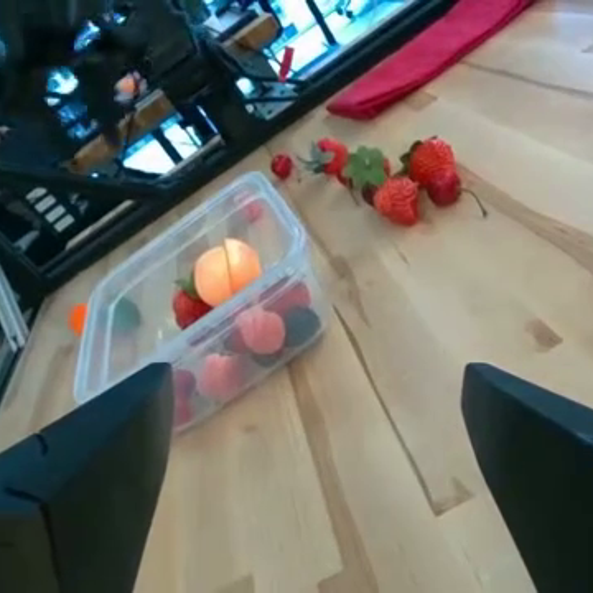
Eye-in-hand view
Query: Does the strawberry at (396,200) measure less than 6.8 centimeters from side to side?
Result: Yes
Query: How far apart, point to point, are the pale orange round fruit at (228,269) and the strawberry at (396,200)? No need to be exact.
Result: 13 centimeters
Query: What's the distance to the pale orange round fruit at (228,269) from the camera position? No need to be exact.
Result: 38 centimeters
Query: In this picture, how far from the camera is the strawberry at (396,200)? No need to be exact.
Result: 37 centimeters
